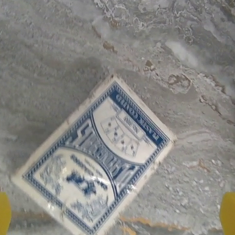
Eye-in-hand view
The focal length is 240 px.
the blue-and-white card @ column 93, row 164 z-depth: 14.6 cm
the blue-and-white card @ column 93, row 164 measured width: 8.9 cm
